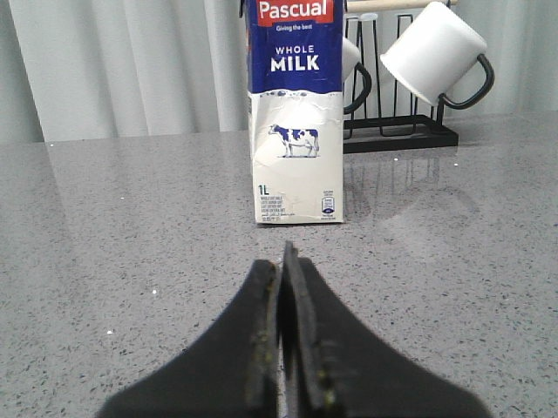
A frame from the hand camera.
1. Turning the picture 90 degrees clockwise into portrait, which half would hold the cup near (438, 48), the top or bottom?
bottom
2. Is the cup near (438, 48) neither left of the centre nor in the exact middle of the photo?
yes
